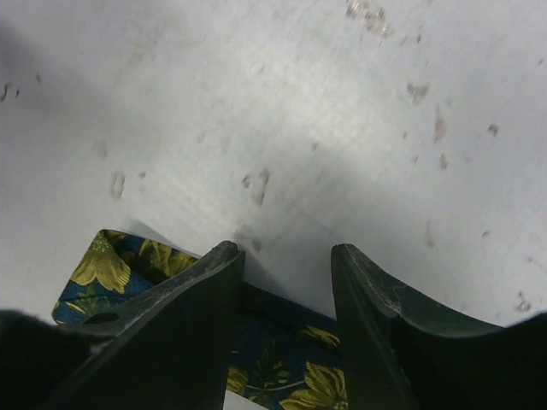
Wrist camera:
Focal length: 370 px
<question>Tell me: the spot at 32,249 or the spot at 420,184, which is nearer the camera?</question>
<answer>the spot at 420,184</answer>
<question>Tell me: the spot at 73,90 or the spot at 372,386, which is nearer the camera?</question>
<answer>the spot at 372,386</answer>
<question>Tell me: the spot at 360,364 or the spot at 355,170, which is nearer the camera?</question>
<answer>the spot at 360,364</answer>
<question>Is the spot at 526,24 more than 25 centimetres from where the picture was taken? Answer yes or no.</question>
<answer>no</answer>
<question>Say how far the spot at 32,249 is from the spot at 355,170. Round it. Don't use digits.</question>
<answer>fourteen centimetres</answer>
